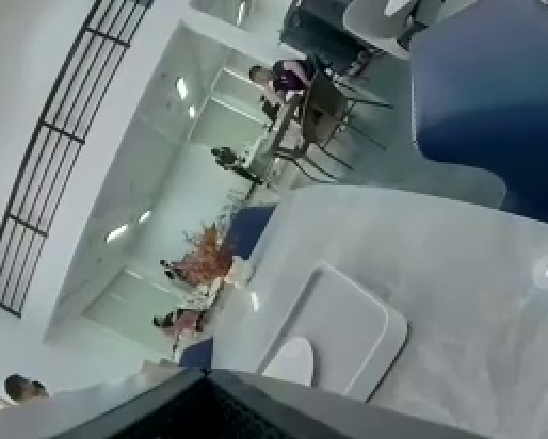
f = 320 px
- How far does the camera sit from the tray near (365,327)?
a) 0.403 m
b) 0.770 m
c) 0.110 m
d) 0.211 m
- a
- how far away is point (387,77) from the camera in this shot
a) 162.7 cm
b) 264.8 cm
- b
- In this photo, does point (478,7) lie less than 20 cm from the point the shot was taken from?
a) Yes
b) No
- b
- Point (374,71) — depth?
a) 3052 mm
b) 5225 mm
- a
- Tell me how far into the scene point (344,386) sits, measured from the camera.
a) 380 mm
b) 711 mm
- a
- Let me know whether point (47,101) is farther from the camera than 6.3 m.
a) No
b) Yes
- a
